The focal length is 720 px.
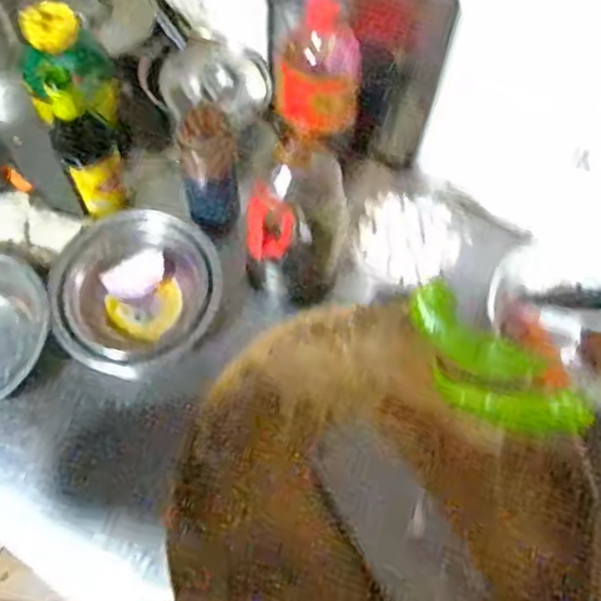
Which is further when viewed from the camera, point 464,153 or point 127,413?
point 464,153

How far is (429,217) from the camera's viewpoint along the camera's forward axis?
86.1cm

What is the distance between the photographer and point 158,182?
1030mm

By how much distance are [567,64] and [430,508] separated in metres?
0.518

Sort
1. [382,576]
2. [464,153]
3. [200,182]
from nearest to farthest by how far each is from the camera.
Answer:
[382,576] → [200,182] → [464,153]

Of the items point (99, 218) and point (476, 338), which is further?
point (99, 218)

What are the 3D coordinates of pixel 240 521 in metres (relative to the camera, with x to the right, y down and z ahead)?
(-0.055, 0.199, 0.719)

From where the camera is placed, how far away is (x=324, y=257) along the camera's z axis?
30.53 inches

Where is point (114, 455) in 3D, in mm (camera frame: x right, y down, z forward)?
(-201, 162, 827)

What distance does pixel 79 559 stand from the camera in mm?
813

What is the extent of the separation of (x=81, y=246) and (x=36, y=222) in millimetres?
96

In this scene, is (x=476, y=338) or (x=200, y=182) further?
(x=200, y=182)

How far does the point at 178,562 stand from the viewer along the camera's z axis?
70.5 cm

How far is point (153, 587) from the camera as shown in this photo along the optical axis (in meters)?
0.780

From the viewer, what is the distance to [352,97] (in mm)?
774

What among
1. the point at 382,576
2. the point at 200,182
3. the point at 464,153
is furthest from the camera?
the point at 464,153

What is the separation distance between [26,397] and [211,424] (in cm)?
25.1

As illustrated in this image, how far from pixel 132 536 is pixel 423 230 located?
45.4cm

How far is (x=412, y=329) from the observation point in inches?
29.85

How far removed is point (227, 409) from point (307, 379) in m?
0.084

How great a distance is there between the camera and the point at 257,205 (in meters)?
0.705

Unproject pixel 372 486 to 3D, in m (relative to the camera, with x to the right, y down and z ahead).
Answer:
(0.068, 0.169, 0.718)

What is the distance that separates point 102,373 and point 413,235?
384 mm
